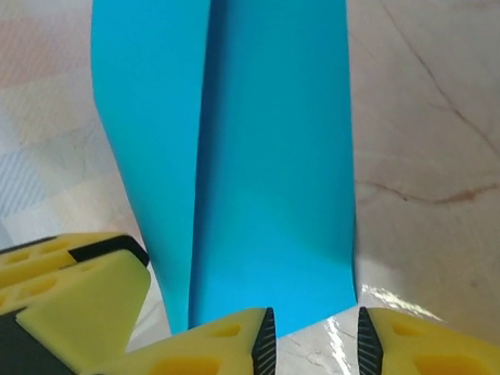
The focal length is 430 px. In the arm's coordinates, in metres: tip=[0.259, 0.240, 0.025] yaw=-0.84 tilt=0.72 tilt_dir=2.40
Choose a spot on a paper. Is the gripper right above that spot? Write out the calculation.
Paper: at (271, 124)
Where the gripper would land: (358, 288)
Error right in the picture: about -0.025 m
Error up in the picture: about 0.038 m
Picture right, in the arm's axes = (cos(yaw), sin(yaw)) = (cos(-0.84), sin(-0.84)) = (0.667, -0.745)
Picture up, in the arm's axes = (-sin(yaw), cos(yaw)) = (0.745, 0.667)
Move = error right * picture right + error up * picture up = -0.025 * (0.667, -0.745) + 0.038 * (0.745, 0.667) = (0.012, 0.044) m
Target = tip + move = (0.259, 0.240) + (0.012, 0.044) = (0.271, 0.284) m
Length of the move = sqrt(0.012^2 + 0.044^2) = 0.046 m
Lined up (within 0.02 m)? 0.046 >= 0.02, so no
